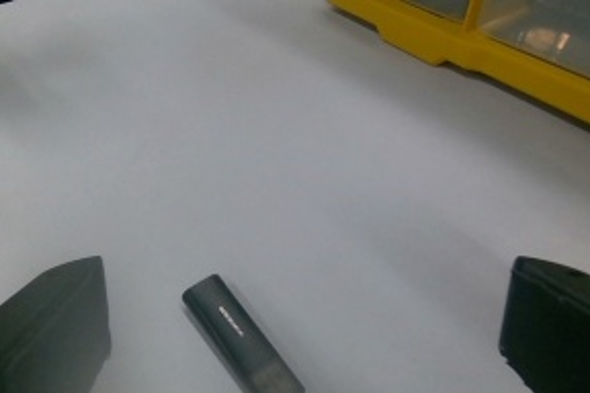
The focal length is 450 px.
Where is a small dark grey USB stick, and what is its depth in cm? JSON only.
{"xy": [242, 344], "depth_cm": 16.8}
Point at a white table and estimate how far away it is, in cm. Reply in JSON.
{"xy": [343, 154], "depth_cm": 24.6}
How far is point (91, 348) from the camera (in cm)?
8.4
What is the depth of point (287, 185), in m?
0.233
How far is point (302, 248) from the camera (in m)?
0.205
